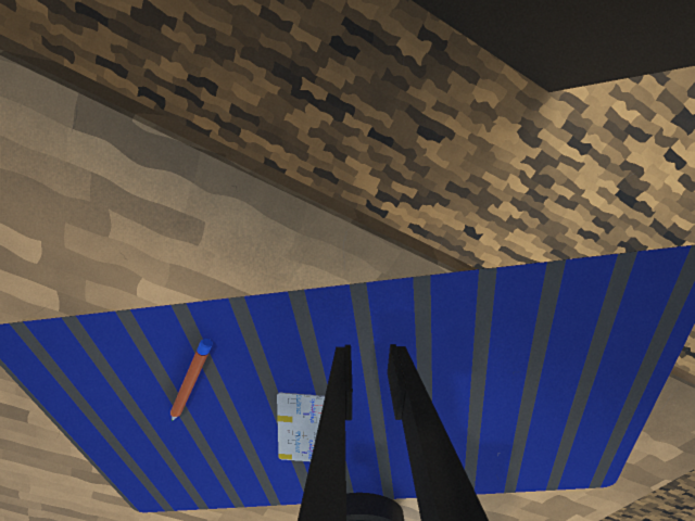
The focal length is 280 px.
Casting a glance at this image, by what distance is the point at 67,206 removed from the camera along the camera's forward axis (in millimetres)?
151

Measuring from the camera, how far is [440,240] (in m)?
0.870

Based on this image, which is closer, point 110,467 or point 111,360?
point 111,360

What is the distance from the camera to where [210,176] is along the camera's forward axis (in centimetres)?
14.3

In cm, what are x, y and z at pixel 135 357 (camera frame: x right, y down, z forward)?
(-15.2, 7.0, 19.8)

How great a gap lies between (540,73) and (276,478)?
893 mm

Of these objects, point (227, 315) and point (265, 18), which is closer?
point (227, 315)

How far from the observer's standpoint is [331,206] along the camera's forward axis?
0.509 feet

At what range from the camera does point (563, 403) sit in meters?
0.211

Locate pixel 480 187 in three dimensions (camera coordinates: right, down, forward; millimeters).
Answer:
(384, -212, 797)

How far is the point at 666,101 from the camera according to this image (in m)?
0.698

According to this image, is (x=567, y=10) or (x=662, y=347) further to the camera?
(x=567, y=10)

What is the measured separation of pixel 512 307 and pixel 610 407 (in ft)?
0.442

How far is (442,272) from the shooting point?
0.540 feet

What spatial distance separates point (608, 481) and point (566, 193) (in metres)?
0.782

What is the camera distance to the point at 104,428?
0.233 m
